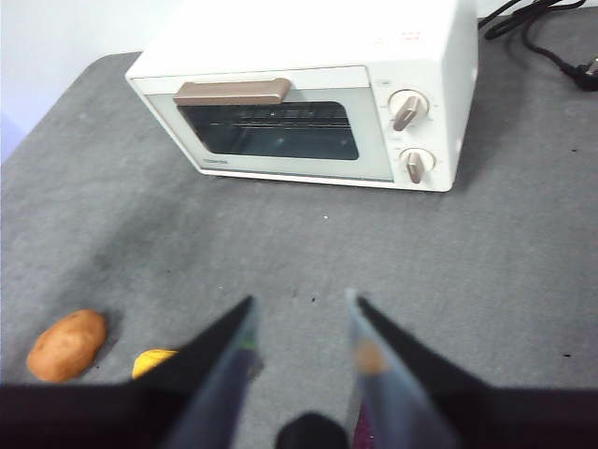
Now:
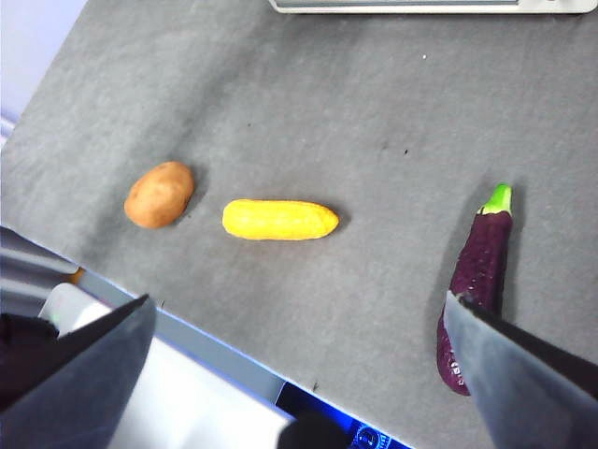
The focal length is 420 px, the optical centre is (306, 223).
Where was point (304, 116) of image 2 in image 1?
[222, 264]
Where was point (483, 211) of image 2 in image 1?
hidden
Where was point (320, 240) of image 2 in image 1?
hidden
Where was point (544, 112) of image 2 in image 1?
[422, 268]
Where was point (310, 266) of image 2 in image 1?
hidden
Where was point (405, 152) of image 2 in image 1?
[313, 299]
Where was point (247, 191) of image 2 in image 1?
[161, 339]
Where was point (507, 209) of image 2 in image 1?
hidden
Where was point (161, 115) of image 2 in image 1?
[79, 260]
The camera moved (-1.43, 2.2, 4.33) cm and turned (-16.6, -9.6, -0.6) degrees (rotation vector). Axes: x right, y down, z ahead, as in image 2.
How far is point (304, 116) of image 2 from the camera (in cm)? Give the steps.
In image 1: (222, 264)
Lens distortion: small
Without the rotation = (222, 264) rotated by (16.6, 9.6, 0.6) degrees = (293, 141)
Shift in y = 141 - 116 = 25 px
Pixels from centre = 141 - 223 = -82 px
Depth = (focal length * move down - pixels from centre * move ahead) / shift = (420 * 2.2 - (-82) * 4.33) / 25 = (924 - (-355.06)) / 25 = 1279.06 / 25 = 51.2 cm
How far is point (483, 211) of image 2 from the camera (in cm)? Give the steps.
In image 1: hidden, so can't triangulate
Estimated depth: about 35.8 cm
